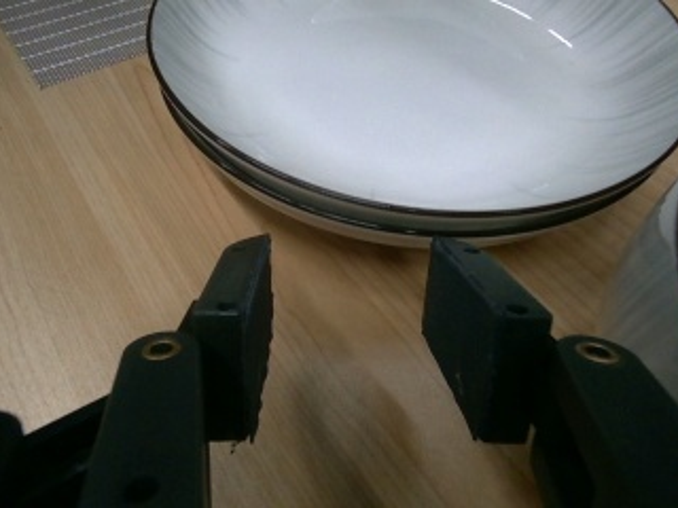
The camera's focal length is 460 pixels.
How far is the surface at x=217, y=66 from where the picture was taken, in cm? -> Approximately 16.9 centimetres.
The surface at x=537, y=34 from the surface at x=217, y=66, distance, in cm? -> Best guess: 13.3 centimetres.
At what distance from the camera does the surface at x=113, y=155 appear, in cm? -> Looks like 16.8 centimetres.
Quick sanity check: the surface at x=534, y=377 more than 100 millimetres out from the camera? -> no
